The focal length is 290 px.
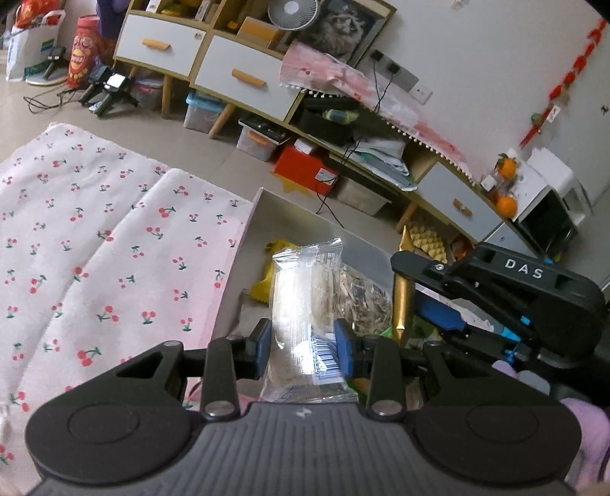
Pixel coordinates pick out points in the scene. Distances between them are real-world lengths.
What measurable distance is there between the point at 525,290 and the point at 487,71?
133.7 cm

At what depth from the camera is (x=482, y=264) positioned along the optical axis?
11.8 centimetres

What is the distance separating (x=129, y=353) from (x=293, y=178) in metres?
0.960

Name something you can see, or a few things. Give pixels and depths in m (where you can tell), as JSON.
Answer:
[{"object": "cherry-print cloth", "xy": [94, 248], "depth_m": 0.190}, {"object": "clear packet", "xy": [305, 305]}, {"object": "long low cabinet", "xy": [244, 76], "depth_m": 0.783}, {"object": "small fan", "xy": [293, 13]}, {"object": "yellow wrapper", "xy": [267, 281]}, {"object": "box", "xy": [263, 214], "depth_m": 0.285}]

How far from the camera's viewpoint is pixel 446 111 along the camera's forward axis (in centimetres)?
102.9

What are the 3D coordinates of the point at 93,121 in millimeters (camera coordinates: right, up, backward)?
(-764, 504, -734)

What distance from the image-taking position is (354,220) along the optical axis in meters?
1.094

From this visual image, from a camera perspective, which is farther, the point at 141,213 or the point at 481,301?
the point at 141,213

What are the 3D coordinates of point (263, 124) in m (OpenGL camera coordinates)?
(-0.142, 0.488, -0.942)

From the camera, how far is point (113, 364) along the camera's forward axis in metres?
0.149

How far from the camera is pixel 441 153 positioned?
2.964 ft

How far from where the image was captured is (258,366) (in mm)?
100

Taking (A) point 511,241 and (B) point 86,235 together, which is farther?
(A) point 511,241

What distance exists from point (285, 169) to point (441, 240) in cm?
89.4

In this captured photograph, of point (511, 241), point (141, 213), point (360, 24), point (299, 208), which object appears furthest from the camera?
point (511, 241)

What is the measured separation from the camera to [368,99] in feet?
2.705

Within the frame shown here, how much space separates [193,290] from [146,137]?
0.885m

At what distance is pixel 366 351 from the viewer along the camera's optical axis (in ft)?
0.336
